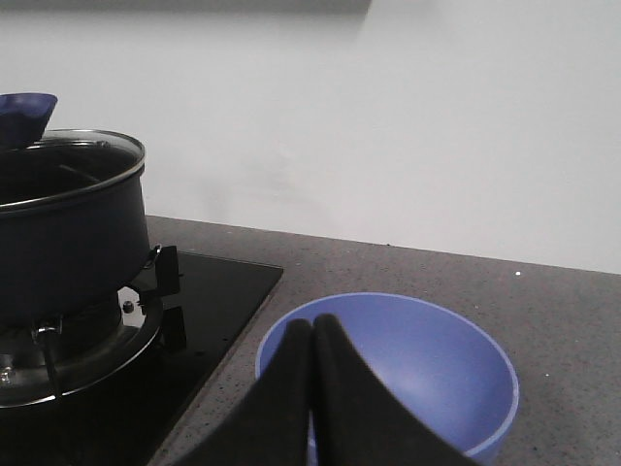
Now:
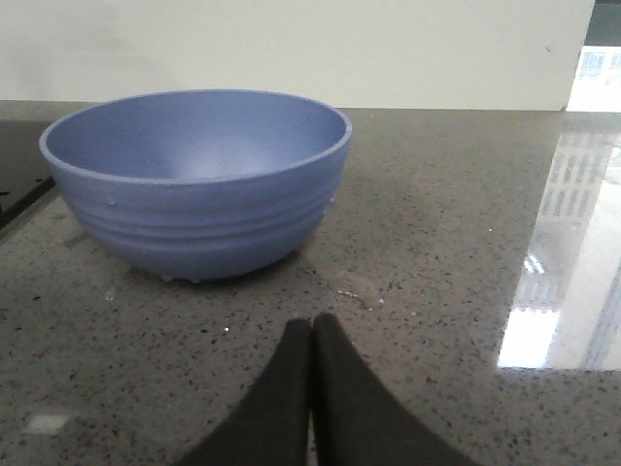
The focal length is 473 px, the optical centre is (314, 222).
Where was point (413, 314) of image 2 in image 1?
out of view
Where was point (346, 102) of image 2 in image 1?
[490, 253]
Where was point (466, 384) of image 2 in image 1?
out of view
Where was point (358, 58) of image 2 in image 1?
[507, 216]
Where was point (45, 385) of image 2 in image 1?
out of view
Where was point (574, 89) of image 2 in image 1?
out of view
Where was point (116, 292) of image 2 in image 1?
out of view
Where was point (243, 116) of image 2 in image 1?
[405, 318]
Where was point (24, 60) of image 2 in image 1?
[209, 191]
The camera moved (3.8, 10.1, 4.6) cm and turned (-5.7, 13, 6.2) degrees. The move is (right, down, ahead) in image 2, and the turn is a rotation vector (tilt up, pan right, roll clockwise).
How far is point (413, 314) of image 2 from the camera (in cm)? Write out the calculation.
Match in image 1: out of view, so can't triangulate
Depth: about 22.8 cm
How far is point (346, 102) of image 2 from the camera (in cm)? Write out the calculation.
Match in image 1: (490, 253)
Lens distortion: small
With the camera's turn undone = (490, 253) rotated by (5.7, -13, -6.2) degrees = (375, 193)
Disparity in y = 193 - 102 = 91 px
Pixels from centre = 193 - 222 = -29 px
Depth = (focal length * move down - pixels from centre * move ahead) / disparity = (473 * 10.1 - (-29) * 4.6) / 91 = (4777.3 - (-133.4)) / 91 = 4910.7 / 91 = 54.0 cm
